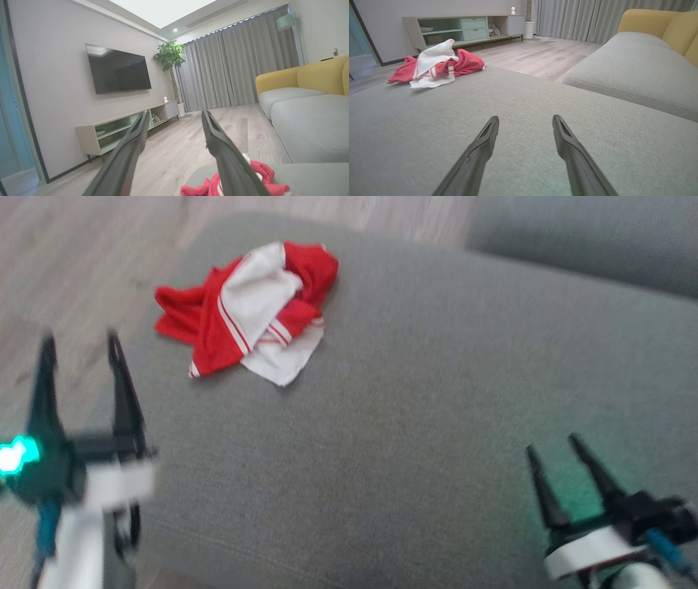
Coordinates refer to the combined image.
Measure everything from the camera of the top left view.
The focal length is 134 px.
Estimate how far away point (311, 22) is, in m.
1.98
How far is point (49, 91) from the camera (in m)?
1.49
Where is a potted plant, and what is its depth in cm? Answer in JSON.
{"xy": [168, 54], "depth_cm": 313.8}
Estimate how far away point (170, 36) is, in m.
3.90
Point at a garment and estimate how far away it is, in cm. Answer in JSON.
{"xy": [266, 174], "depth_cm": 31.6}
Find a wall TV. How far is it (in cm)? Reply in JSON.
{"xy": [120, 70], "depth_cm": 223.4}
